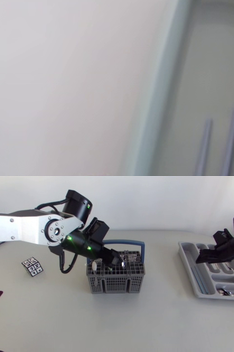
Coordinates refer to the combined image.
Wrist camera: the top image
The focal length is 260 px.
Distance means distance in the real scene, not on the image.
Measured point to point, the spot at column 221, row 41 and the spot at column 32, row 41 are 0.226 m apart.
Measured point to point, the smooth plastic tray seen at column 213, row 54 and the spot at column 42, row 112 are 0.180 m apart.
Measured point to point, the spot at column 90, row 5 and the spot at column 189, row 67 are 0.155 m apart.
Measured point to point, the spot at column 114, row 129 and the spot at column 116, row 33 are 0.108 m apart.
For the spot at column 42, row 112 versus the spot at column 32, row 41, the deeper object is the spot at column 32, row 41.
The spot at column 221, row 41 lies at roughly 0.231 m from the camera.
